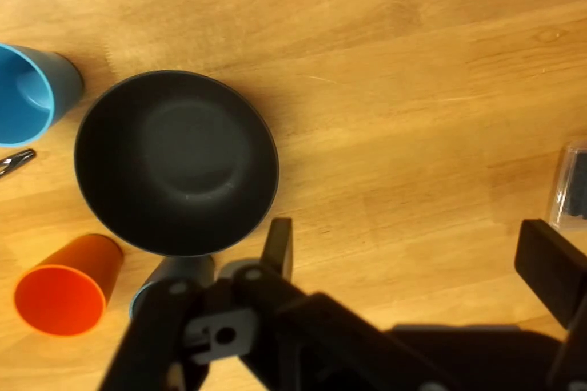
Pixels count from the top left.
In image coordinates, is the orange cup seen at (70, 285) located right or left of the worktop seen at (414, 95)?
left
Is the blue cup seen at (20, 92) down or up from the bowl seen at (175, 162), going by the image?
up
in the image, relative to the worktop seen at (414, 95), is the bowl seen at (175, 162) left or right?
left
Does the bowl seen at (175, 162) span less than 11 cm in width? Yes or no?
no
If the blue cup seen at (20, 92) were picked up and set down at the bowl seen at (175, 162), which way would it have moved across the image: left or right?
right
